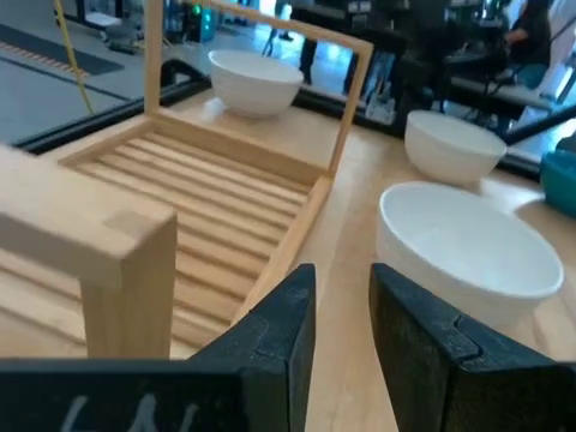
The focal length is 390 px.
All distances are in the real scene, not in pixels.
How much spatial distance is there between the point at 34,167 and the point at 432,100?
69.6cm

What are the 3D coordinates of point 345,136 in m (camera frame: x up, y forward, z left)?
(0.092, 0.448, -0.066)

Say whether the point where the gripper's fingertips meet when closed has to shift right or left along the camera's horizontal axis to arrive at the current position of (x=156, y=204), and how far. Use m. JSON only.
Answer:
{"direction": "left", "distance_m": 0.044}

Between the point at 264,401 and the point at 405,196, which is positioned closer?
the point at 264,401

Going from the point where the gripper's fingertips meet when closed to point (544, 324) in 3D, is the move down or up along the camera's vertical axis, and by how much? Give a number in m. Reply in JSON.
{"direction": "down", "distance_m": 0.079}

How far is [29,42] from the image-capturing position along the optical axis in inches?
126.75

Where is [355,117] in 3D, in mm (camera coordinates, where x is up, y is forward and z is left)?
(181, 707, -125)

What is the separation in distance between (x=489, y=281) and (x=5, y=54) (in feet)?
11.783

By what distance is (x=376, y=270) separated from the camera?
0.100 m

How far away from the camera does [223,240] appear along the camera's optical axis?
1.105ft

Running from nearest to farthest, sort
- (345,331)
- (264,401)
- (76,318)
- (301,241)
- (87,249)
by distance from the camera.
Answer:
(264,401) → (87,249) → (76,318) → (345,331) → (301,241)

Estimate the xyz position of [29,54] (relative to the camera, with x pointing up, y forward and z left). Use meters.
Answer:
(1.197, 2.980, 1.913)

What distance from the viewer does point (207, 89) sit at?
2.297 ft

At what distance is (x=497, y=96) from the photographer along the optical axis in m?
1.003

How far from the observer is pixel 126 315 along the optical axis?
0.258 ft

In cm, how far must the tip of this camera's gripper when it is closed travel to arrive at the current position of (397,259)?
18.0

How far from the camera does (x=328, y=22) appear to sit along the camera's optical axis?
1039 millimetres

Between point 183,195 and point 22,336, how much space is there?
0.640ft

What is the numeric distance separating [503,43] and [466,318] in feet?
2.907

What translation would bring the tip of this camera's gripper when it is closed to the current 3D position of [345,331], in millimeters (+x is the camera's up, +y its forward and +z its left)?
(-65, 174, -26)

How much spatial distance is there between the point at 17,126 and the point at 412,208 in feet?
7.763

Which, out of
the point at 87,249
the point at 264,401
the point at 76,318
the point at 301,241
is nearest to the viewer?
the point at 264,401

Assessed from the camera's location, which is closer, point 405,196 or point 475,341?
point 475,341

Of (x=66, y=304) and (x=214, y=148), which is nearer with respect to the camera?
(x=66, y=304)

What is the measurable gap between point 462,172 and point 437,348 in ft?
1.674

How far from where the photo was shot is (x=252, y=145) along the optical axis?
0.478 m

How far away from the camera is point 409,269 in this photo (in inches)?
10.58
